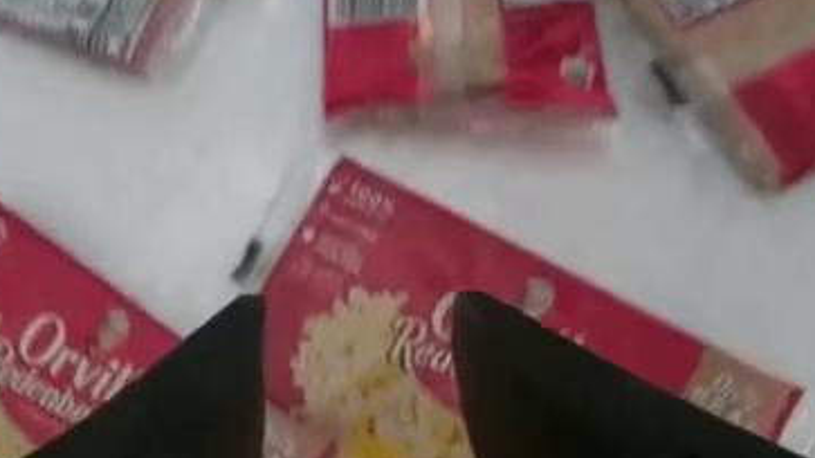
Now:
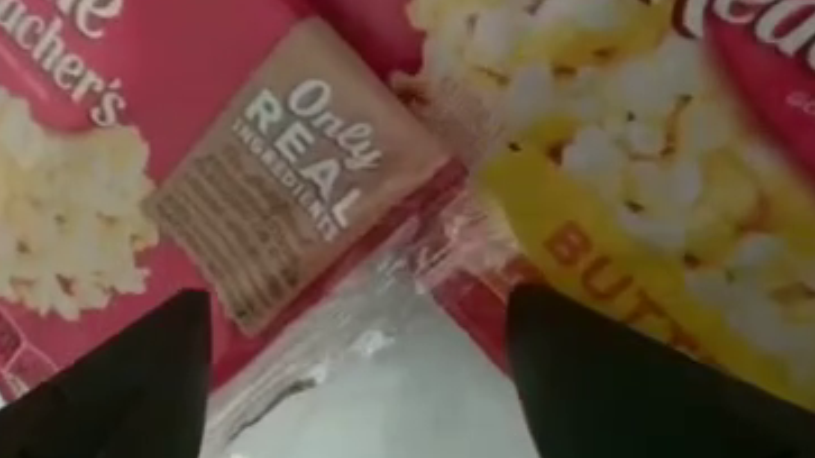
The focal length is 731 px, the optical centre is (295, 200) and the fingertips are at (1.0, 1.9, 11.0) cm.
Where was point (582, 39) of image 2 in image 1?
[370, 378]
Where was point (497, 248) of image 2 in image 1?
out of view
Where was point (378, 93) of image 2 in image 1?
[290, 418]
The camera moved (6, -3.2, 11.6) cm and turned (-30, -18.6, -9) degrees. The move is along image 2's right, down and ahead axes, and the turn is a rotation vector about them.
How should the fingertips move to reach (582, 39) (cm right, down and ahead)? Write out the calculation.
Same point in image 1: (370, 378)
Lens distortion: small
Corrected for the turn = (370, 378) rotated by (30, 18.6, 9) degrees = (633, 14)
Shift in x = 633 − 582 = 51 px
Pixels from centre = 633 − 295 = 338 px
Depth = (focal length × move right − pixels from centre × move ahead) ÷ shift = (731 × 6 − 338 × 11.6) ÷ 51 = (4386 − 3920.8) ÷ 51 = 465.2 ÷ 51 = 9.1 cm
Right of the camera = (x − centre x) × depth ÷ focal length = (582 − 295) × 9.1 ÷ 731 = 3.6 cm
Down from the camera = (y − centre y) × depth ÷ focal length = (39 − 200) × 9.1 ÷ 731 = -2.0 cm
From the fingertips = (right, down, depth) − fingertips = (3.6, -2.0, 9.1) − (1.0, 1.9, 11.0) = (2.6, -3.9, -1.9) cm
Between the fingers? no
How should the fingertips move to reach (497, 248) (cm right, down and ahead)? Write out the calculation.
Same point in image 1: out of view, so can't triangulate
Depth by eye ≈ 10.3 cm
Right of the camera = (x − centre x) × depth ÷ focal length = (497 − 295) × 10.3 ÷ 731 = 2.8 cm
Down from the camera = (y − centre y) × depth ÷ focal length = (248 − 200) × 10.3 ÷ 731 = 0.7 cm
From the fingertips = (right, down, depth) − fingertips = (2.8, 0.7, 10.3) − (1.0, 1.9, 11.0) = (1.8, -1.2, -0.7) cm
Between the fingers? maybe
